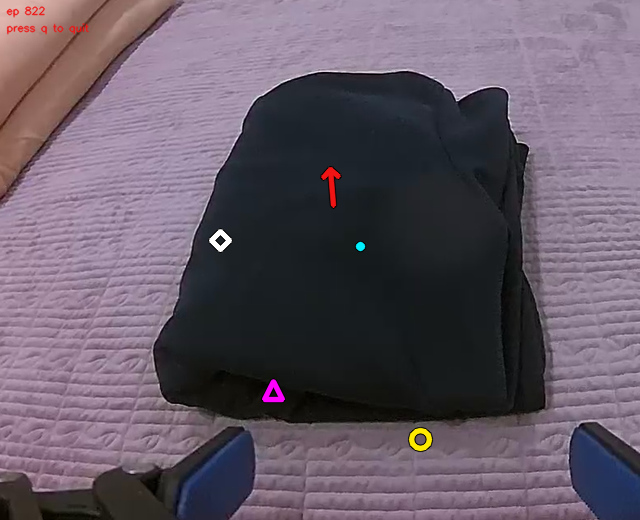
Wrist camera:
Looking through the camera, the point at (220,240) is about 0.426 m away.
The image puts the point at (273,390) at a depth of 0.388 m.
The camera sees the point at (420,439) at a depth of 0.354 m.
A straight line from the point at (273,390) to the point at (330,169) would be 0.165 m long.
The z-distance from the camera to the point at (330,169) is 0.443 m.
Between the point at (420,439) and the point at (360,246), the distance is 0.127 m.
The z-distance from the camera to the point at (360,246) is 0.388 m.
